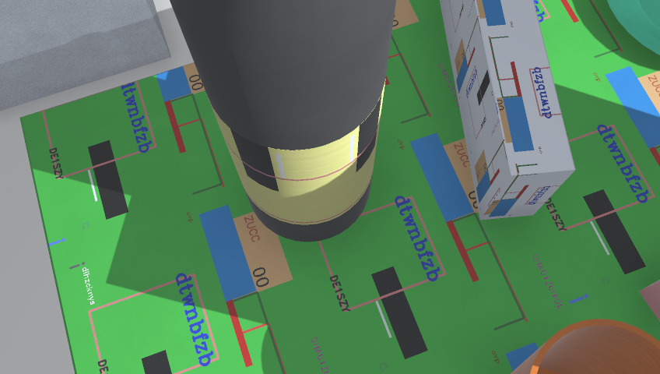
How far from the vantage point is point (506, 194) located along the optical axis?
39.1 cm

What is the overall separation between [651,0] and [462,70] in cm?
17.7

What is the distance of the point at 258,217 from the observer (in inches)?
17.15

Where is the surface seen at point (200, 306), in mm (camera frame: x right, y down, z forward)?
(-86, 79, 420)

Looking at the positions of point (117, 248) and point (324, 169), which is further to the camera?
point (117, 248)

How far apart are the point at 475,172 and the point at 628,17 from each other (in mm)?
176

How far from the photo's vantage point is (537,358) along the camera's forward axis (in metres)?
0.300

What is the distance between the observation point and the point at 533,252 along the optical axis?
1.413ft

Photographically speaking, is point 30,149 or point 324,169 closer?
point 324,169

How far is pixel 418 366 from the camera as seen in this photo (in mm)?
405

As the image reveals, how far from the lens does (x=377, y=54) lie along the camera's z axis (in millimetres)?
250

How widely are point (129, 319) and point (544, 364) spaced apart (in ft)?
0.872

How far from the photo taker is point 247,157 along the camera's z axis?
317mm

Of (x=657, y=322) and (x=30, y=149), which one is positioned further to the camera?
(x=30, y=149)

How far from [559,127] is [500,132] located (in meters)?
0.034

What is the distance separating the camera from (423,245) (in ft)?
1.421

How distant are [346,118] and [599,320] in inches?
6.21

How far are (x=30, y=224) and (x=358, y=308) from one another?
1167 mm

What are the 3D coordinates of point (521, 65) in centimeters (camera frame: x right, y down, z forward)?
(11.6, -7.3, 38.4)

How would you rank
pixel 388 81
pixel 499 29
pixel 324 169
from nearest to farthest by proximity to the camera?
pixel 324 169
pixel 499 29
pixel 388 81

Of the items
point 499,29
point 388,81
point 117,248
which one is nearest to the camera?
point 499,29

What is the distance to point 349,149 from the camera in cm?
31.0

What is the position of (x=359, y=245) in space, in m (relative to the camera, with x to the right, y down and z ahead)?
(0.020, 0.040, 0.434)
